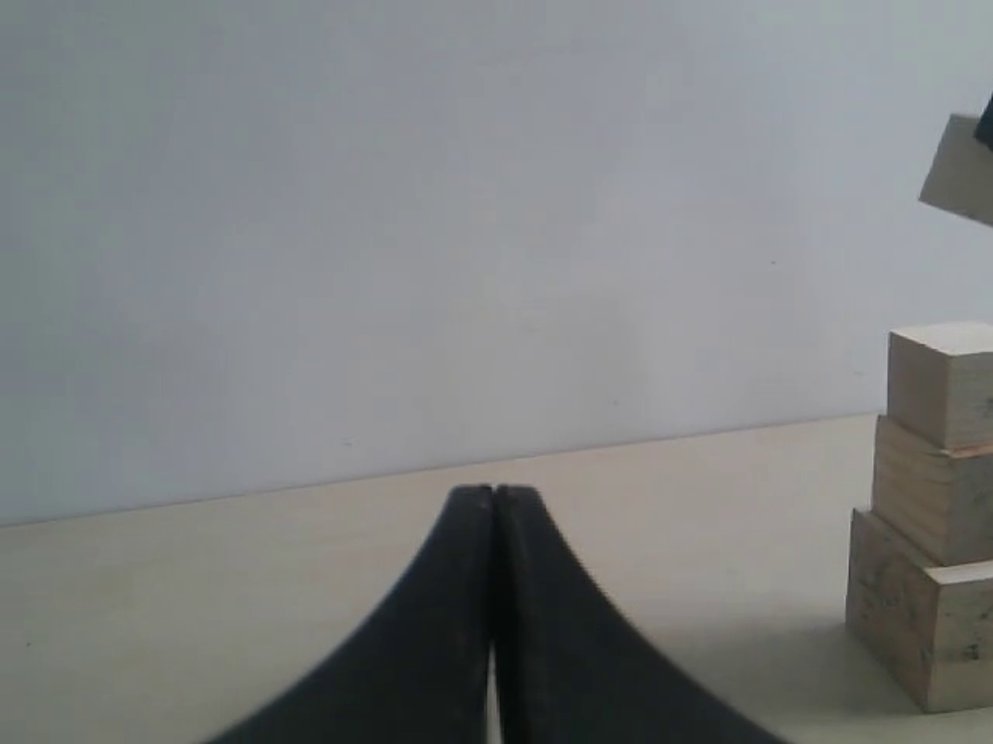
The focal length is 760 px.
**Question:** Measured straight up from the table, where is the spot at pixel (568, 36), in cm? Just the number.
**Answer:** 37.4

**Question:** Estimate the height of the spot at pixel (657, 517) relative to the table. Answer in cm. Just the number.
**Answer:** 0.0

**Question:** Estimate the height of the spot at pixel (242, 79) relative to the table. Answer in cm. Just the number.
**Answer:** 36.0

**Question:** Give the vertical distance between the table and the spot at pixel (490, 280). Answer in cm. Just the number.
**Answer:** 17.5

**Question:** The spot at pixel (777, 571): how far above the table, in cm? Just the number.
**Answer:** 0.0

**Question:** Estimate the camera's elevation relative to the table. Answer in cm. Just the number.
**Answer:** 32.1

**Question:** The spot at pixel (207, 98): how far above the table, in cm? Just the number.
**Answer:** 34.8

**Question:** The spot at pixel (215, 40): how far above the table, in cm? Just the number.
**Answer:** 39.0

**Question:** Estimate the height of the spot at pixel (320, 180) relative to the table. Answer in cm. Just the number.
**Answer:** 27.7

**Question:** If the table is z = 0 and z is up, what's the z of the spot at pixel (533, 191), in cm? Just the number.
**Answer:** 25.1

